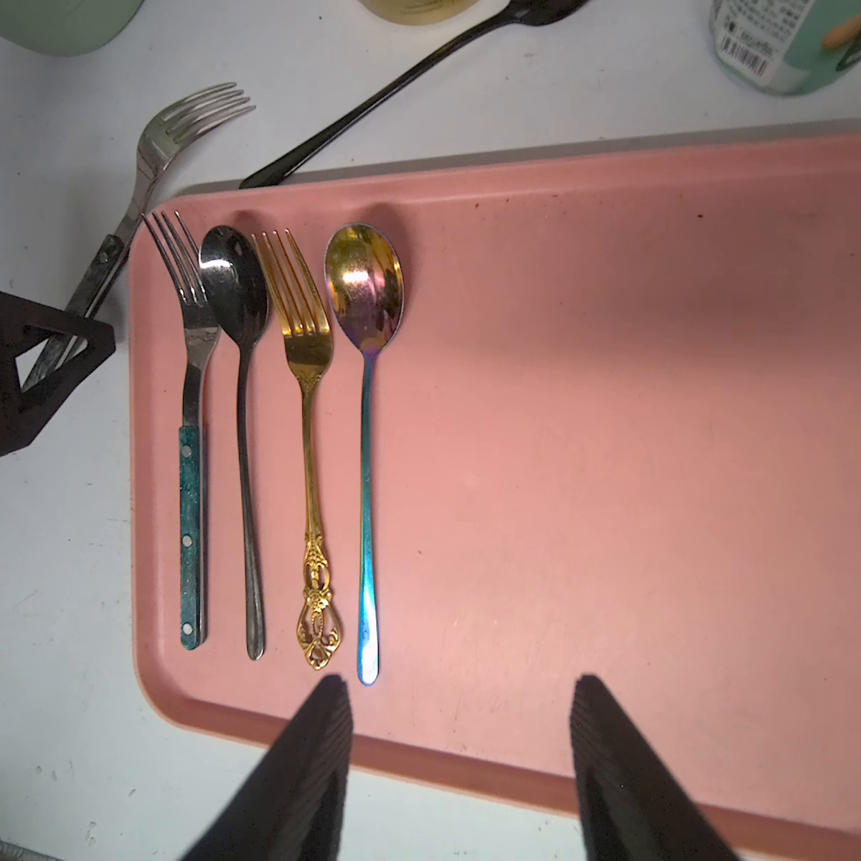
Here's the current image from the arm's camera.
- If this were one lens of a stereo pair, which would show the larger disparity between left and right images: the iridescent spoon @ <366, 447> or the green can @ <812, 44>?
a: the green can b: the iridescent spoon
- a
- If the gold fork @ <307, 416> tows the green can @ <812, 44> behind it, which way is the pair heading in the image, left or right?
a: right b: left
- b
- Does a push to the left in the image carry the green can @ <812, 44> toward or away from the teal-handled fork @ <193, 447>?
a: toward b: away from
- a
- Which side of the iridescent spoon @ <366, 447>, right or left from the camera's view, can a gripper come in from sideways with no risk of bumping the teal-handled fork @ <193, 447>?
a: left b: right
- b
